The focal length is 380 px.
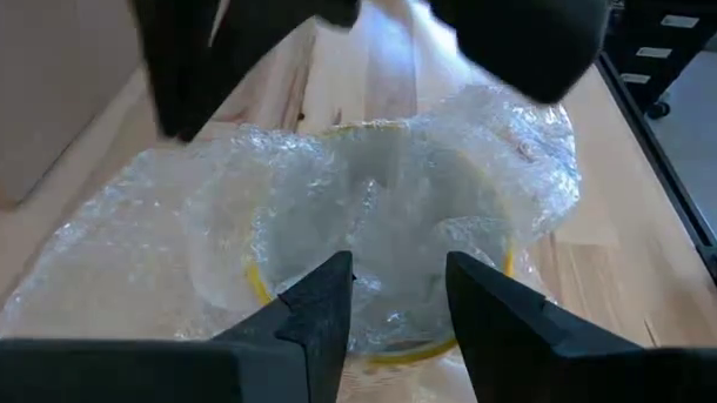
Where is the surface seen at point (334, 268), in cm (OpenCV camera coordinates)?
(-0.6, 1.6, 9.3)

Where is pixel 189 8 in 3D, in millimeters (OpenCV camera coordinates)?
(-48, -55, 109)

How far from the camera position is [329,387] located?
0.07 m

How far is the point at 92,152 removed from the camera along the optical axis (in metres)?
0.27

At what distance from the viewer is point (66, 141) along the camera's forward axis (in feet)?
0.87

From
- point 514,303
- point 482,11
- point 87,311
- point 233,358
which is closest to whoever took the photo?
point 233,358

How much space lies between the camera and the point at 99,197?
24.6 centimetres

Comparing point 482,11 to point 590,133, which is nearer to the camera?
point 482,11

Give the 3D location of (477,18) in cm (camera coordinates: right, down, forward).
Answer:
(3.3, -5.0, 10.4)

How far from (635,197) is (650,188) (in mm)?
19

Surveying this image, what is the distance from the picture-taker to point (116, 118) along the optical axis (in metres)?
0.29

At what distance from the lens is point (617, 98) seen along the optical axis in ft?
1.13

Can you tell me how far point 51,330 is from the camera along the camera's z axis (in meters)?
0.20

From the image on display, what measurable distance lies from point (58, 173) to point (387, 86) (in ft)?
0.84

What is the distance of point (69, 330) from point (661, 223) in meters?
0.37

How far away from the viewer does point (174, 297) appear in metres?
0.21

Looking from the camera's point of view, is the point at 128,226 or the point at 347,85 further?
the point at 347,85

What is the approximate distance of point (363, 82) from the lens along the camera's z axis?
13.33 inches

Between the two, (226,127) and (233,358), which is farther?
(226,127)

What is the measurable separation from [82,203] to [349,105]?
0.20 meters

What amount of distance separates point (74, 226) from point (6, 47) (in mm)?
106

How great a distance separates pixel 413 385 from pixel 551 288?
0.343ft

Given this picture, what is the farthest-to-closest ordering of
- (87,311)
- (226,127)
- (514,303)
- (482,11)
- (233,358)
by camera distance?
(226,127), (87,311), (482,11), (514,303), (233,358)
